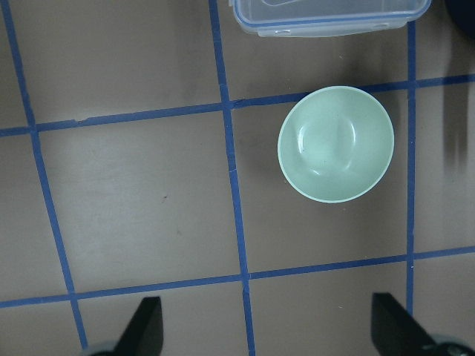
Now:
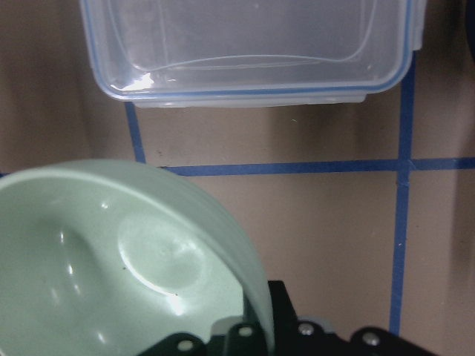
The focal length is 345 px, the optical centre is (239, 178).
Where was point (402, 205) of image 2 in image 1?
[412, 113]
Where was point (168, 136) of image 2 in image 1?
[248, 74]
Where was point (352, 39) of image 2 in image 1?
[376, 1]
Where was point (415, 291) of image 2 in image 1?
[423, 176]
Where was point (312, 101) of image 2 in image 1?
[374, 27]
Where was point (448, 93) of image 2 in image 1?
[435, 35]
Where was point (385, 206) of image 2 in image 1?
[401, 115]
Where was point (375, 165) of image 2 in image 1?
[394, 86]
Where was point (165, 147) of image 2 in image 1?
[244, 83]
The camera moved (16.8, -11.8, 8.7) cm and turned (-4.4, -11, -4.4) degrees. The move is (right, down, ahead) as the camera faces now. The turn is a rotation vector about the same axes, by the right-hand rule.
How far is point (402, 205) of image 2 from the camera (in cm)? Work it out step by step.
In image 1: (412, 113)
Lens distortion: small
Without the rotation = (412, 113) rotated by (4.4, 11, 4.4) degrees = (516, 93)
Shift in x = 516 − 402 = 114 px
Pixels from centre = 516 − 239 = 277 px
Depth = (focal length × move right − pixels from centre × move ahead) / shift = (345 × 16.8 − 277 × 8.7) / 114 = (5796 − 2409.9) / 114 = 3386.1 / 114 = 29.7 cm
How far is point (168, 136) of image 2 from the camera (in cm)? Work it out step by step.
In image 1: (248, 74)
Lens distortion: small
Without the rotation = (248, 74) rotated by (4.4, 11, 4.4) degrees = (326, 45)
Shift in x = 326 − 168 = 158 px
Pixels from centre = 326 − 239 = 87 px
Depth = (focal length × move right − pixels from centre × move ahead) / shift = (345 × 16.8 − 87 × 8.7) / 158 = (5796 − 756.9) / 158 = 5039.1 / 158 = 31.9 cm
